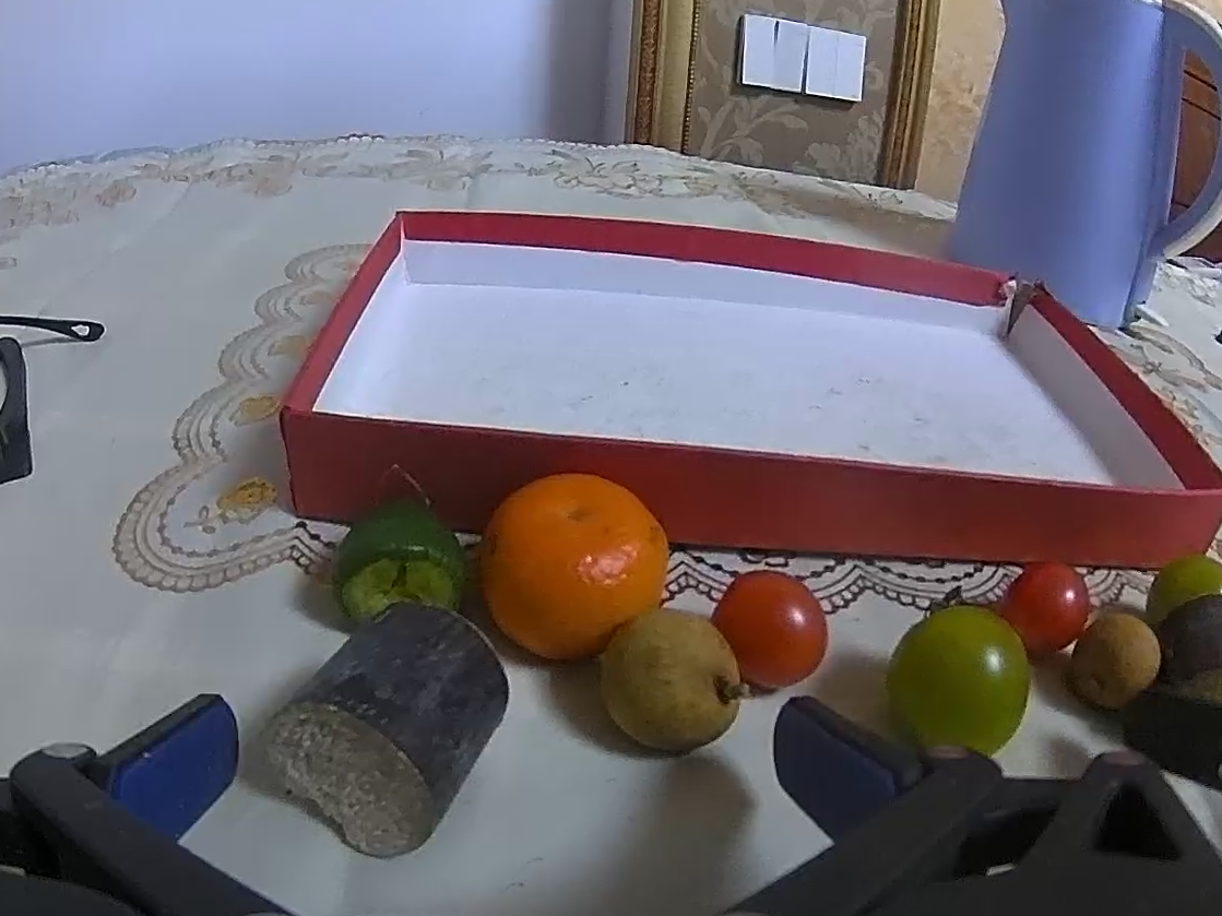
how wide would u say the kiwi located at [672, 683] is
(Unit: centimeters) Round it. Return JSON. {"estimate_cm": 3}
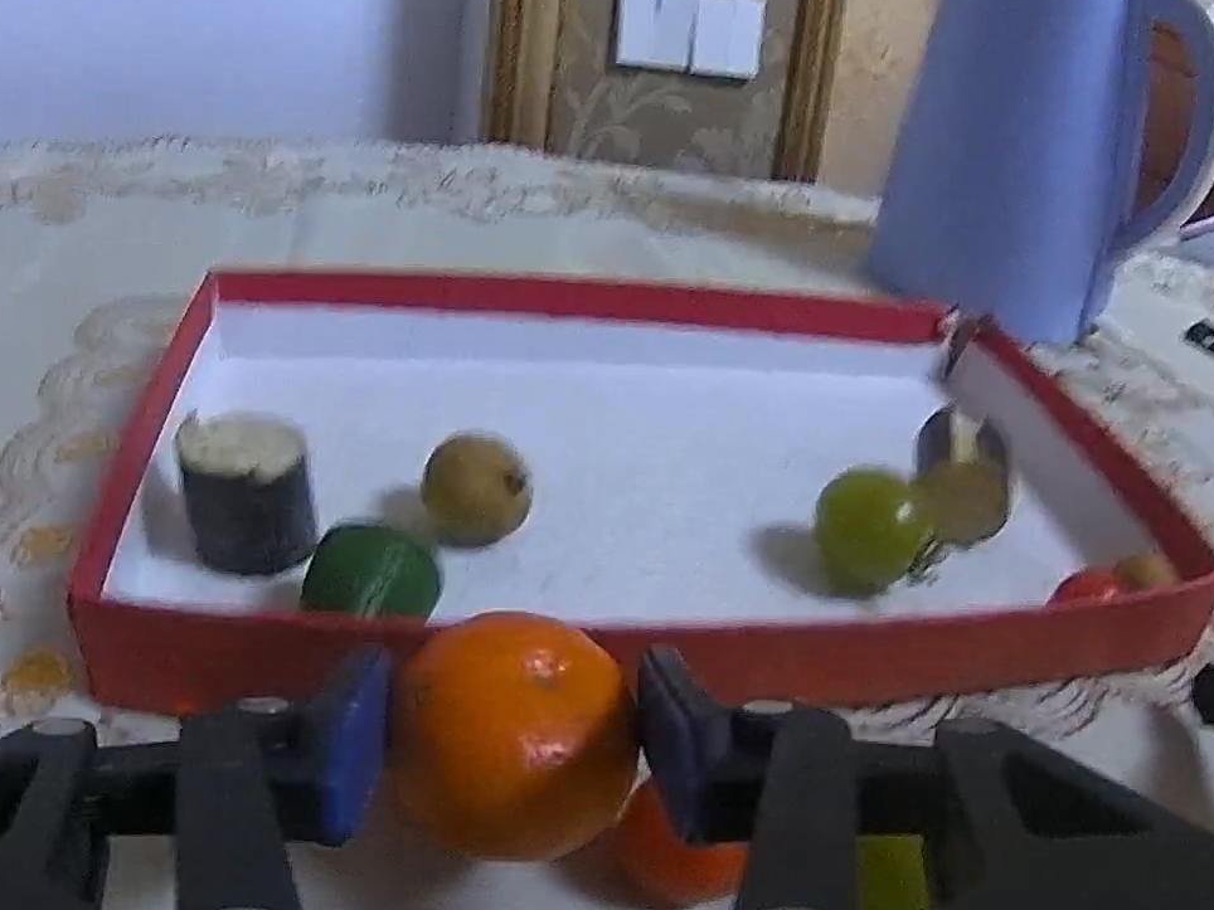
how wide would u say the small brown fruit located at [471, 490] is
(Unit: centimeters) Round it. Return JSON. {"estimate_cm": 3}
